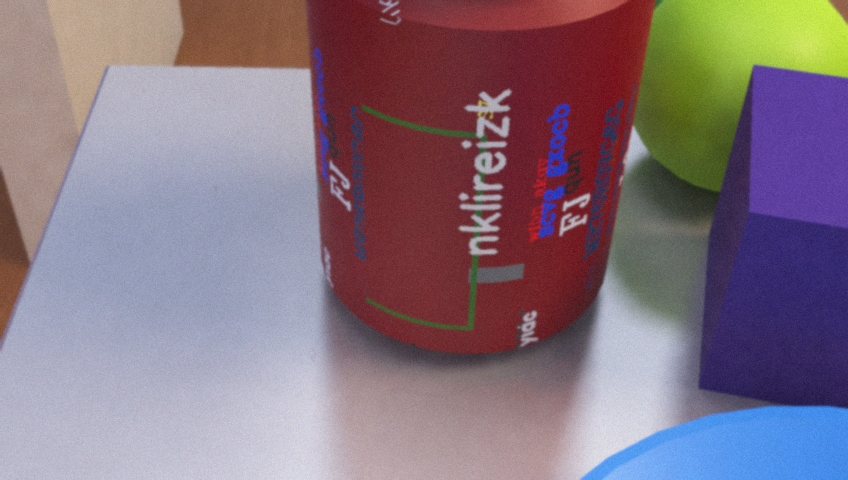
> How far does the camera sit from the point at column 186, row 274?
[1] 195 millimetres [2] 297 millimetres
2
> How far does the camera sit from the point at column 58, row 29?
[1] 7858 millimetres [2] 4198 millimetres [3] 1198 millimetres [4] 2243 millimetres
3
> How far does the camera sit from the point at column 315, row 276?
[1] 204 millimetres [2] 139 millimetres [3] 298 millimetres
3
> How far does the camera sit from the point at column 844, row 10?
[1] 4251 millimetres [2] 886 millimetres [3] 1940 millimetres
3
> How far does the camera sit from the point at column 376, row 115?
[1] 405 millimetres [2] 231 millimetres
2
> How far does the camera sit from the point at column 509, row 0?
[1] 44 millimetres [2] 209 millimetres [3] 125 millimetres [4] 74 millimetres
2
